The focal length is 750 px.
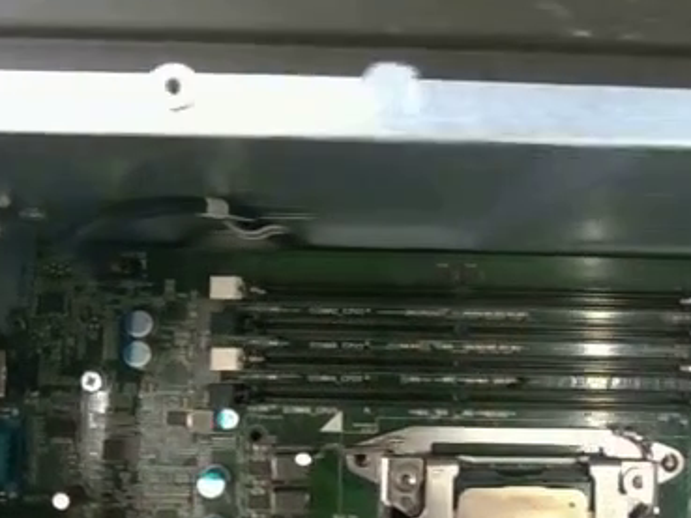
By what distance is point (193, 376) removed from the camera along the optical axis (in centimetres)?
22.0

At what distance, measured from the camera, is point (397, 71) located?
80mm

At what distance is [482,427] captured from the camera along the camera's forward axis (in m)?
0.223

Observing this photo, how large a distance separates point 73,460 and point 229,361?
60mm

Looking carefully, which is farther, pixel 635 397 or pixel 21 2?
pixel 635 397

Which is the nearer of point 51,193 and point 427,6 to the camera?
point 427,6

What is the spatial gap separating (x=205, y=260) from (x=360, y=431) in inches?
2.74

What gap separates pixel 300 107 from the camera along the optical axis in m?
0.080

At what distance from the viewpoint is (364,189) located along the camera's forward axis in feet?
0.542

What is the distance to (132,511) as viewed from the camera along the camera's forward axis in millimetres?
214

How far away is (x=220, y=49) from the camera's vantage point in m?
0.080

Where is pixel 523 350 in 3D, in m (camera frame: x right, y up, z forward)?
(0.054, -0.028, 0.226)

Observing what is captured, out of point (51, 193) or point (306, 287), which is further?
point (306, 287)

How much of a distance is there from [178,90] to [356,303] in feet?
0.494

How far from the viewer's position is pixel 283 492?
0.212 m

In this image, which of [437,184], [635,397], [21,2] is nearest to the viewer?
[21,2]

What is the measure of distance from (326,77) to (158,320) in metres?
0.156

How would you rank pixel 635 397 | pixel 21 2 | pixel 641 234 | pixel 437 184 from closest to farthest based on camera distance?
pixel 21 2, pixel 437 184, pixel 641 234, pixel 635 397

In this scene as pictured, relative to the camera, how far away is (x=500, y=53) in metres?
0.081

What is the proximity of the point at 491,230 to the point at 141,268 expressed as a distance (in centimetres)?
10.3

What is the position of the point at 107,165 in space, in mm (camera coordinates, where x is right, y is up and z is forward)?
(-47, 18, 146)

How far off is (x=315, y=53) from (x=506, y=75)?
0.020m

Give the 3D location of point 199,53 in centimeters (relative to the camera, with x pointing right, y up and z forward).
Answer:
(-1.5, 2.2, 7.9)
